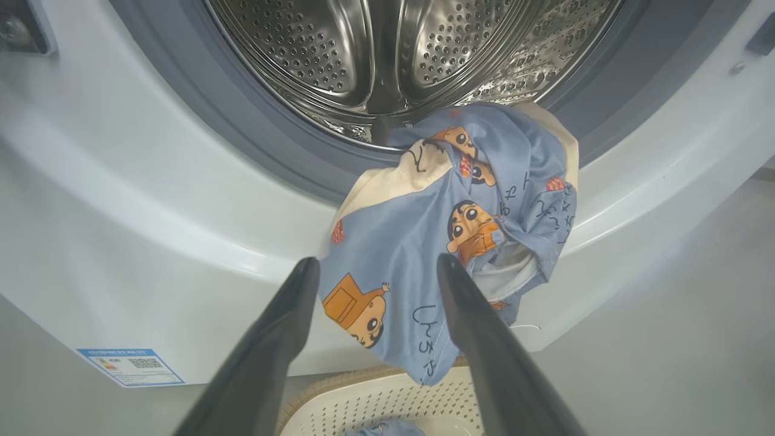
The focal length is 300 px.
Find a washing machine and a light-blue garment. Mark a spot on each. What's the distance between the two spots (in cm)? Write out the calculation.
Washing machine: pixel (200, 112), depth ≈ 15.0 cm
Light-blue garment: pixel (499, 223), depth ≈ 19.3 cm
Difference in the image plane ≈ 17.8 cm
Depth difference = 19.3 - 15.0 = 4.3 cm
Straight-line distance = √(difference in the image plane² + depth difference²) = √(17.8² + 4.3²) = 18.3 cm
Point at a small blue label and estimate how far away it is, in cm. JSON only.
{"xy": [135, 367], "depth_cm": 28.1}
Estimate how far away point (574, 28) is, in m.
0.378
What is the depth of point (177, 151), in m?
0.161
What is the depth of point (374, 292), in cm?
19.1
